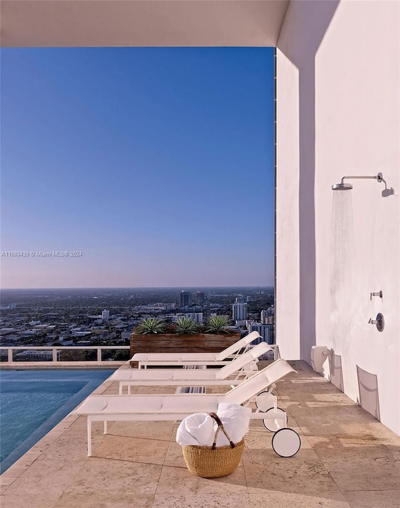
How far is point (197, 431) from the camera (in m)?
2.637
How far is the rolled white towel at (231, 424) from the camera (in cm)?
271.9
